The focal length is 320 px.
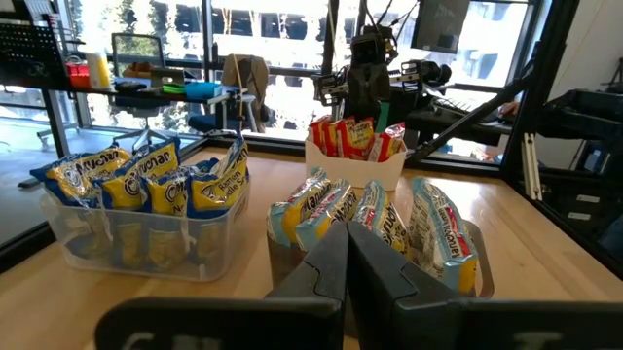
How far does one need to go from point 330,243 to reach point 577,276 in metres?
0.480

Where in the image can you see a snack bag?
(375,219)

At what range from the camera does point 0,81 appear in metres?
2.062

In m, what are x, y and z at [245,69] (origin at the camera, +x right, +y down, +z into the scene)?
(-0.557, -0.887, 2.557)

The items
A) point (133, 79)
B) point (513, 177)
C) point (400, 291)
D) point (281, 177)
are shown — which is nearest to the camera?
point (400, 291)

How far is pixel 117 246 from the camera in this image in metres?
0.325

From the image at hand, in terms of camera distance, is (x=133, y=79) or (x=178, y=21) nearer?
(x=133, y=79)

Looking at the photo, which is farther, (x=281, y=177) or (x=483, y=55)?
(x=483, y=55)

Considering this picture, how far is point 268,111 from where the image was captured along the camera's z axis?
2978mm

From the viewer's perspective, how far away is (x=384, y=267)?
71 millimetres

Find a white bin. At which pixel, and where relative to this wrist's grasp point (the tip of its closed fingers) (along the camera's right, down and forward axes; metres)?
(355, 146), offset (0.070, -0.081, 0.502)

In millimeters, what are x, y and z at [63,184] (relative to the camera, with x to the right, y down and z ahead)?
(-249, 6, 310)

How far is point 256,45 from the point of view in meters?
2.830

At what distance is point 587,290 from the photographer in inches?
15.00

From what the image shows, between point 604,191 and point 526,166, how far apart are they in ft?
0.695

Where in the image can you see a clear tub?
(148, 243)

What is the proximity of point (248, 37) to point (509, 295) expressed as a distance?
9.635 feet

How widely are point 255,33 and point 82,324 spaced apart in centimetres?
291.6

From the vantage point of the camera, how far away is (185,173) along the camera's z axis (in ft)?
1.202

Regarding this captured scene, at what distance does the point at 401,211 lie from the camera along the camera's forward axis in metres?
0.534
